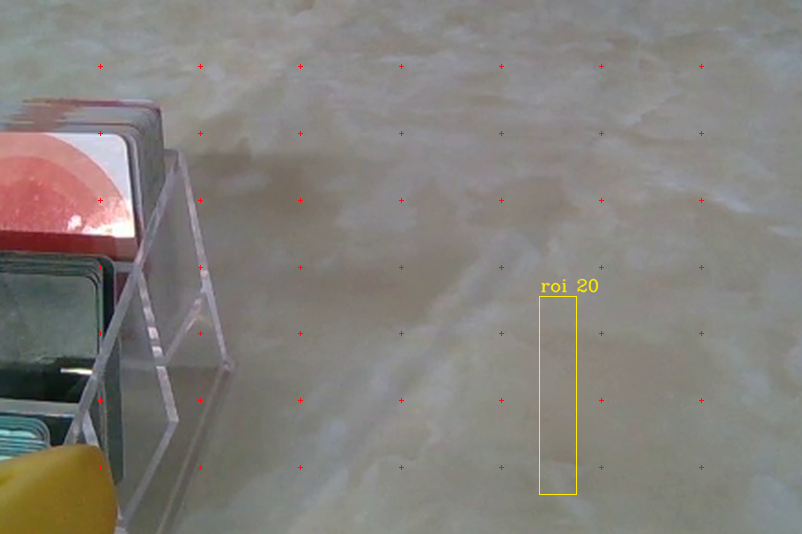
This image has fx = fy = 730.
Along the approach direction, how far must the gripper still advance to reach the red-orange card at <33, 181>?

roughly 8.7 cm

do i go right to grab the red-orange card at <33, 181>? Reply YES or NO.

NO

